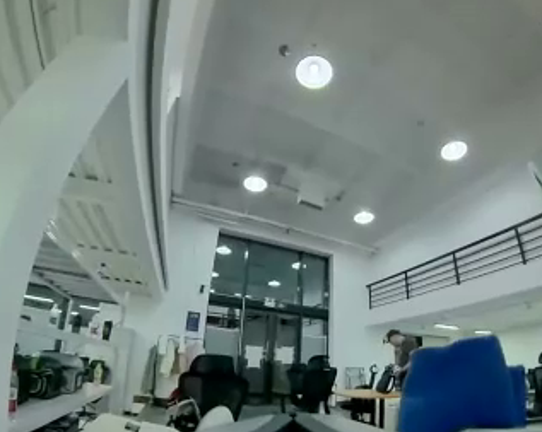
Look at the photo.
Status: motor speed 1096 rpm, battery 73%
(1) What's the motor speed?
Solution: 1096 rpm
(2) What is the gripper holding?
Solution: Nothing that can be seen.
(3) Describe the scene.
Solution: This is a high-ceilinged indoor workspace seen from a low angle, with white walls and glass doors at the back. Shelves of equipment stand on the left, and dark office chairs and a blue chair back are in the lower part of the view. A person in a cap stands near a table on the right, below a railed upper level.
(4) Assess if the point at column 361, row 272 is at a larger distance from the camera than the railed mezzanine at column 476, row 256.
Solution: Yep
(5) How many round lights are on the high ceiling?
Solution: There are four round lights on the high ceiling.
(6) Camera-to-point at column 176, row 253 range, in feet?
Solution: Estimated at 20.0 feet.
